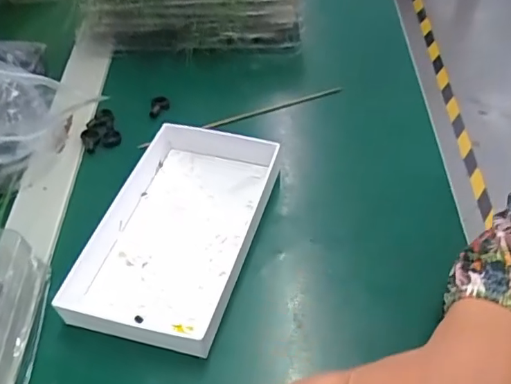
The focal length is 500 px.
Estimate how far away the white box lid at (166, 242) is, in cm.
36.5
